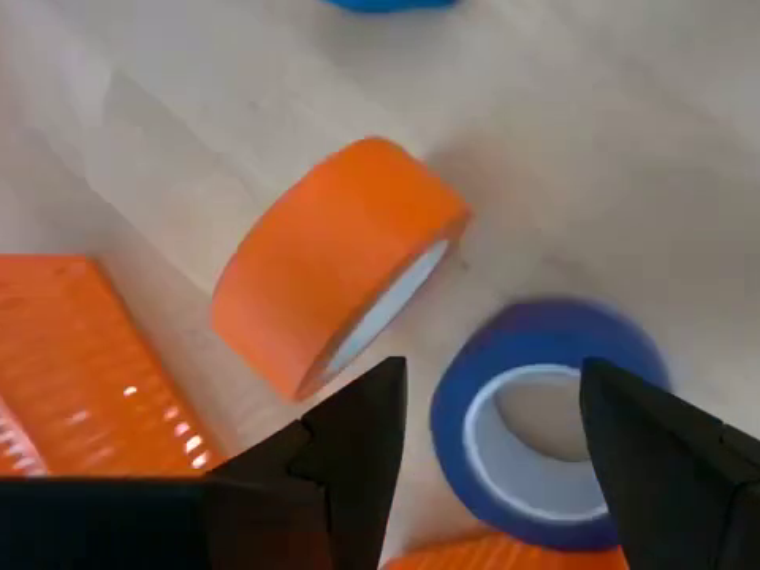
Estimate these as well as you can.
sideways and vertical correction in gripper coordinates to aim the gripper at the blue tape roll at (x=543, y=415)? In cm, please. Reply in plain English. The alignment correction needed for the blue tape roll at (x=543, y=415) in the end effector's frame is 2 cm to the right and 3 cm down.
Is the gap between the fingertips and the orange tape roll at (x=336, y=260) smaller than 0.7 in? no
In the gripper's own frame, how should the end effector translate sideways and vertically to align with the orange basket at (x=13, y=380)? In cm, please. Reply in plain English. In the gripper's own frame, pointing the fingers straight at the orange basket at (x=13, y=380) calls for a shift of 14 cm to the left and 2 cm down.
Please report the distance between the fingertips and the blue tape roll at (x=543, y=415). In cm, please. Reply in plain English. From the fingertips, the distance to the blue tape roll at (x=543, y=415) comes to 5 cm.
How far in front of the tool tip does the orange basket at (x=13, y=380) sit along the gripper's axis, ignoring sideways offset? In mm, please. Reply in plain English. Along the gripper's pointing direction, the orange basket at (x=13, y=380) lies ahead of the fingertips by 34 mm.
